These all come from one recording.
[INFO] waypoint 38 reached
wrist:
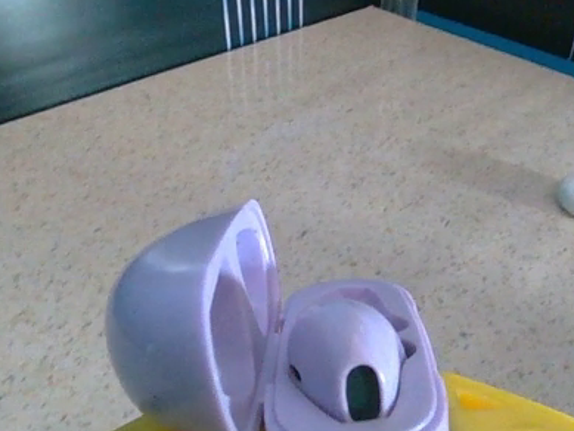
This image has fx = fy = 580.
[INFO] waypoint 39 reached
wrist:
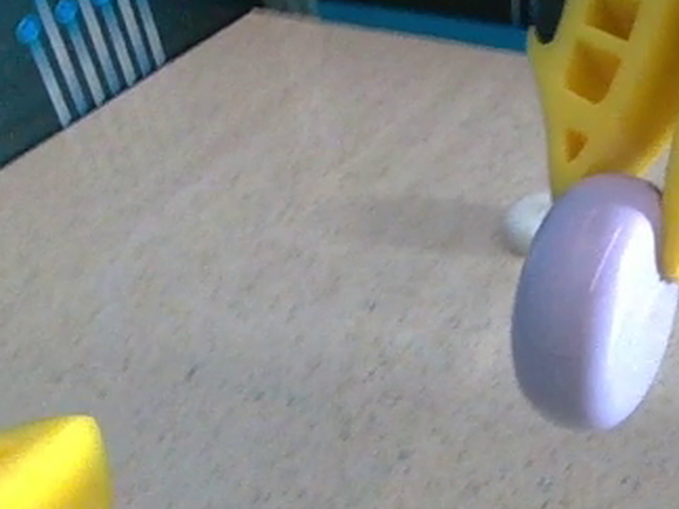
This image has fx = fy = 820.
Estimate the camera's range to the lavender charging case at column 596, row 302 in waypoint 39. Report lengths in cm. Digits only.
13.3
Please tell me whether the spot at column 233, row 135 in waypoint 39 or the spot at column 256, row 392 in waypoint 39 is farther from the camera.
spot at column 233, row 135 in waypoint 39
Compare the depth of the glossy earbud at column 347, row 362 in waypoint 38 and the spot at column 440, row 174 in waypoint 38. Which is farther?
spot at column 440, row 174 in waypoint 38
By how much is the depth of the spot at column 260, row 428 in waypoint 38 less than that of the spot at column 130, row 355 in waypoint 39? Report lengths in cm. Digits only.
40.3
